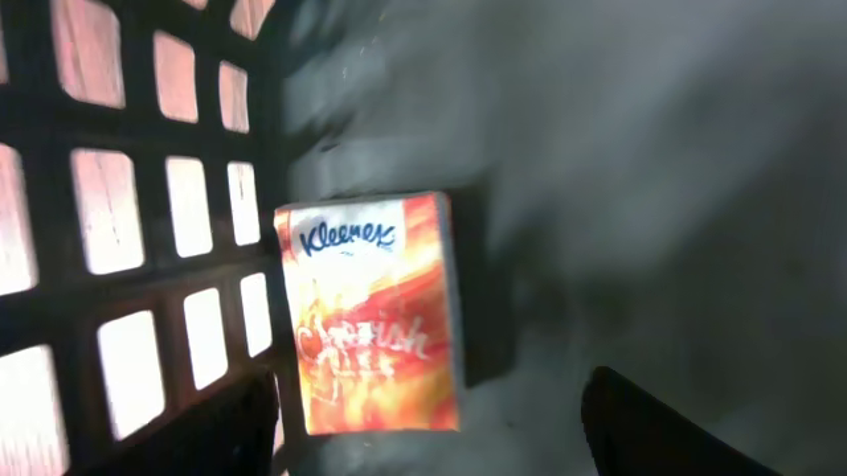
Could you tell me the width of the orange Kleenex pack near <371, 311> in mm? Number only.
49
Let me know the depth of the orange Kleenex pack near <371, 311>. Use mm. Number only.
126
